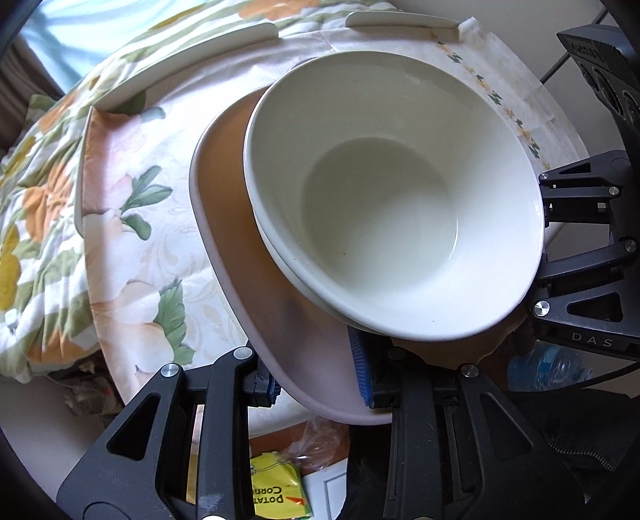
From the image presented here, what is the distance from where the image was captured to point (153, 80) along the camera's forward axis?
211 millimetres

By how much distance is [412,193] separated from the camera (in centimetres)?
12.9

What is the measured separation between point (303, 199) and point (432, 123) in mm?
86

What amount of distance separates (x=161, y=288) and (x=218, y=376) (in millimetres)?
146

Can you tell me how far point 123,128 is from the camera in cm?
20.9

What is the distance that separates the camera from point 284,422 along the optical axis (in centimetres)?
15.4

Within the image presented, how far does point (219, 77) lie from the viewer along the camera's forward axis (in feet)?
0.758

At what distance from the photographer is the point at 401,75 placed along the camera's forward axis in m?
0.102

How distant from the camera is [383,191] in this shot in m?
0.129

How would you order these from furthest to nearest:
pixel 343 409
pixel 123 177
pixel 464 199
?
pixel 123 177 → pixel 464 199 → pixel 343 409

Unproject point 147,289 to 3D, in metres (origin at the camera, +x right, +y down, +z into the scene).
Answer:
(-0.147, 0.038, 0.169)

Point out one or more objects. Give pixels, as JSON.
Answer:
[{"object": "pink-brown plate", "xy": [256, 289]}, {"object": "yellow packet", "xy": [275, 492]}, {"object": "water bottle", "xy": [549, 368]}, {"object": "flowered quilt", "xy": [37, 224]}]

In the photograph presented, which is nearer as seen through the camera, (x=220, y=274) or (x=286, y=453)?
(x=220, y=274)

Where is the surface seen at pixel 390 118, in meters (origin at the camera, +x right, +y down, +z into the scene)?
(0.040, -0.073, 0.124)

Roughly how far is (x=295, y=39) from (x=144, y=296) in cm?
35.8

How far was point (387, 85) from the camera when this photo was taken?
0.109 metres

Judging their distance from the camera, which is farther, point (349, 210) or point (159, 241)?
point (159, 241)

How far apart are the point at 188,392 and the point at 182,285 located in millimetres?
131
